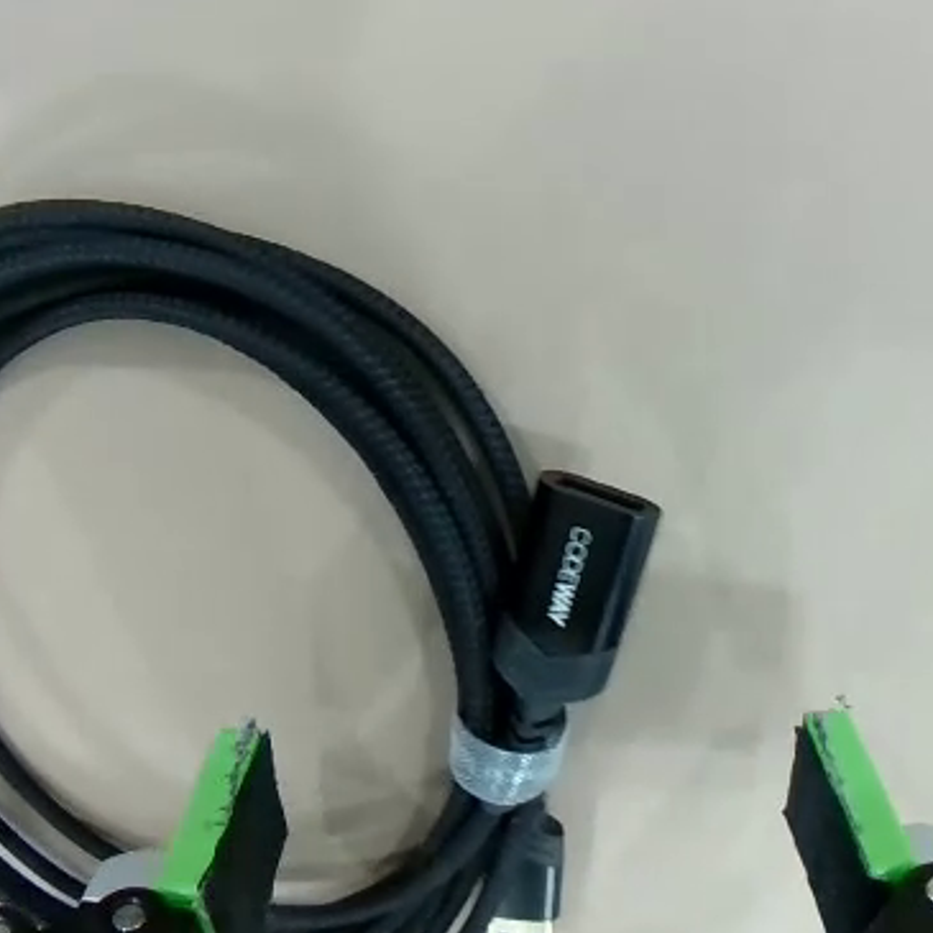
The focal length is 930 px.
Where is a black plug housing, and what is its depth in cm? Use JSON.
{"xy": [584, 543], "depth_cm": 12.5}
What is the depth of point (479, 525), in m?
0.136
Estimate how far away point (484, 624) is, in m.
0.136
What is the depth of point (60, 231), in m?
0.123
